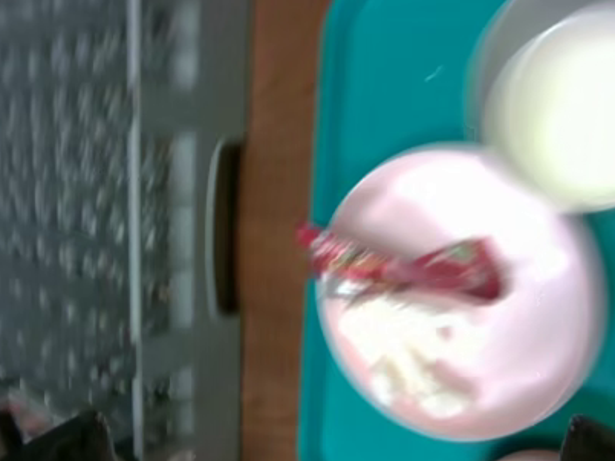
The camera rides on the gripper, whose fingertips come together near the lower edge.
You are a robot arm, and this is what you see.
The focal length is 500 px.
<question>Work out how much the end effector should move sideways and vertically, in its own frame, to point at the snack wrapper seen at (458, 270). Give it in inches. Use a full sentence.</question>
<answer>Aligning the claw with the snack wrapper seen at (458, 270) in the gripper's own frame takes 3.1 in to the right and 2.7 in down.</answer>
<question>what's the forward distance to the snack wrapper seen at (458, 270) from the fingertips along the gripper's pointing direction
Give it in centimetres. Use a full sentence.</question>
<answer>In the pointing direction, the distance still to close between the jaws and the snack wrapper seen at (458, 270) is 21.8 cm.</answer>
